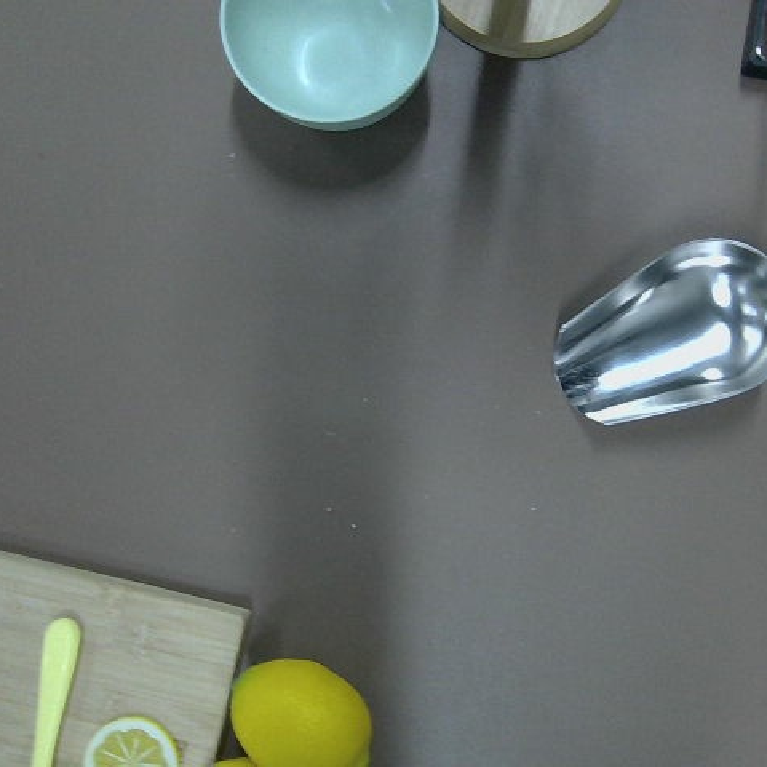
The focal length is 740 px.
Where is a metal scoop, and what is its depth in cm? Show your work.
Pixel: (694, 331)
Edges: (731, 240), (766, 380)
Size in the image = sqrt((766 - 731)**2 + (380 - 240)**2) = 144 px
Actual size ~ 8.8 cm
Distance from the camera = focal length * actual size / size in the image = 740 * 8.8 / 144 = 45.2 cm
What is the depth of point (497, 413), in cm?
48.8
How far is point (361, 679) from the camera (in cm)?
47.7
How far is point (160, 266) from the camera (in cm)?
49.8
